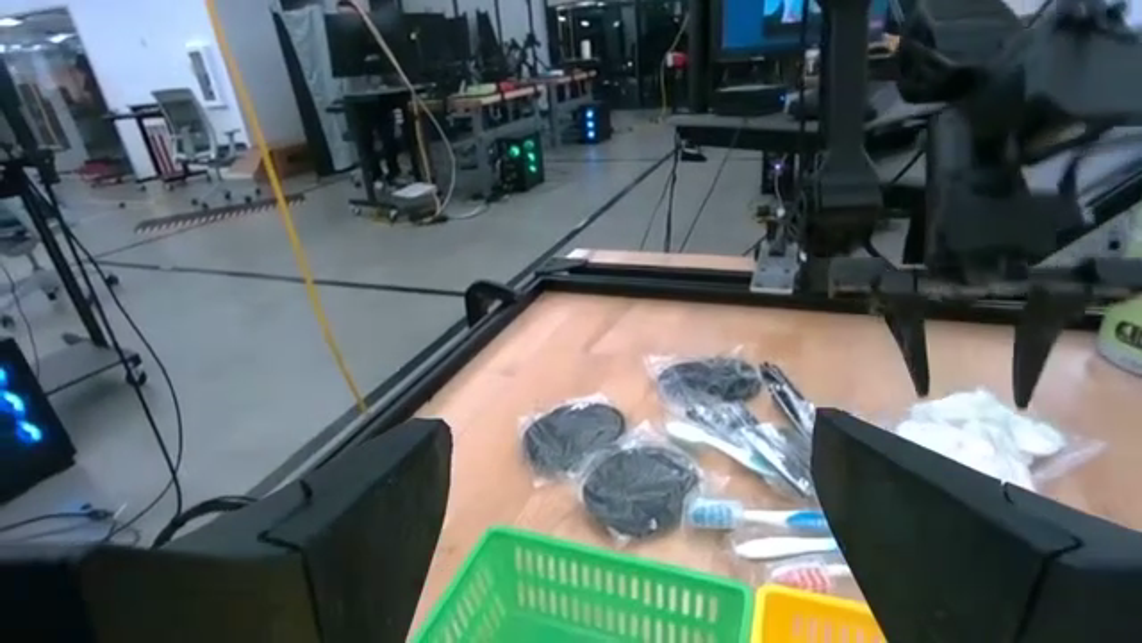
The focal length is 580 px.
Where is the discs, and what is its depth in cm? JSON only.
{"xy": [641, 483], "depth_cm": 42.4}
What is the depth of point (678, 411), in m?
0.516
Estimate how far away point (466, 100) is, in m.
4.867
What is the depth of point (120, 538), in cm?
167.4
